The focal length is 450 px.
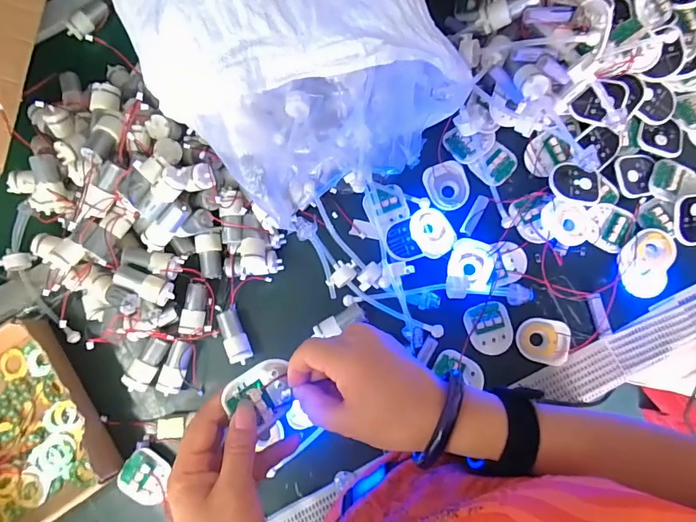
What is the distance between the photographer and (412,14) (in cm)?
42.7

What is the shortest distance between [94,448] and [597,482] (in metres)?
0.49

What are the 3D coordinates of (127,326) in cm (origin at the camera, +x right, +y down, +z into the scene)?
(-25.5, 7.6, 51.4)

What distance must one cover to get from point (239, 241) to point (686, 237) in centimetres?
50.6

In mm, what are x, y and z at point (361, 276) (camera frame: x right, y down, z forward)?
(15, 18, 509)

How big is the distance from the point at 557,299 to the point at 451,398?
29.1 cm

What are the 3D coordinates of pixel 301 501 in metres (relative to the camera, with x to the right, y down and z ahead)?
(-0.052, 0.271, 0.501)

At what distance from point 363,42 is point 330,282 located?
25.0 cm

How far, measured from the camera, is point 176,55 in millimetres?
383

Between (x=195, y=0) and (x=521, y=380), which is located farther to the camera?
(x=521, y=380)

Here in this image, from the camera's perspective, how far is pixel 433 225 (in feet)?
1.71

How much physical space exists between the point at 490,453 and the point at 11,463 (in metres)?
0.55

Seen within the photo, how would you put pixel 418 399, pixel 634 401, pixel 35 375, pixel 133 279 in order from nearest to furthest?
pixel 418 399 → pixel 133 279 → pixel 35 375 → pixel 634 401

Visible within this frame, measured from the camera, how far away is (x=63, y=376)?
495 mm

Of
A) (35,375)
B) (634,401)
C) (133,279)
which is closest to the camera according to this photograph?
(133,279)

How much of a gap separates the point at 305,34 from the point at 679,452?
420 mm

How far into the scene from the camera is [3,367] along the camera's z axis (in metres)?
0.54

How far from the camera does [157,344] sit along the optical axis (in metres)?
0.52

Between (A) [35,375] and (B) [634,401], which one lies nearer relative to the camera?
(A) [35,375]

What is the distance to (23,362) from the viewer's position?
0.54 meters

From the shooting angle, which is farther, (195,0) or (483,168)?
(483,168)

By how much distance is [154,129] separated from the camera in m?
0.49

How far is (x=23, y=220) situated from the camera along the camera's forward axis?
1.870 feet
